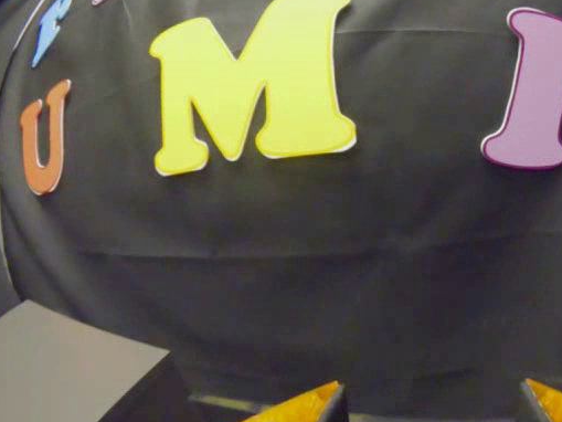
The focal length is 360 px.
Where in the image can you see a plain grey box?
(45, 389)

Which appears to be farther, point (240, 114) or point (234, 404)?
point (240, 114)

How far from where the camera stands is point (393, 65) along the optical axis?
0.443 m

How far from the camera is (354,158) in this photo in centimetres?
50.4

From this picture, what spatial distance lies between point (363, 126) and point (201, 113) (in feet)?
0.864

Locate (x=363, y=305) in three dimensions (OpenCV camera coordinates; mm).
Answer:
(139, 188, 589)

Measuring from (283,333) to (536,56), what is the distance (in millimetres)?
701

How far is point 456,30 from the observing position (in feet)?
1.310

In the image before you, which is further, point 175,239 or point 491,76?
point 175,239

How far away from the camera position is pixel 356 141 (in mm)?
494

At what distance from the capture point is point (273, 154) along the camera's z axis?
21.06 inches

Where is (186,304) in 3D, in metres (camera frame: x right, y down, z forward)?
(-0.216, 0.207, 0.714)

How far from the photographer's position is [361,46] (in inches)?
17.59

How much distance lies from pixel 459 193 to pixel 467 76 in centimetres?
20.3

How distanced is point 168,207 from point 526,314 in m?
0.693

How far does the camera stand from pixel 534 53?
0.369 meters

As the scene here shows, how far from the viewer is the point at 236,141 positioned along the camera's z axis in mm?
546

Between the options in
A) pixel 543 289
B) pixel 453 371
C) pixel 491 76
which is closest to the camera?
pixel 491 76
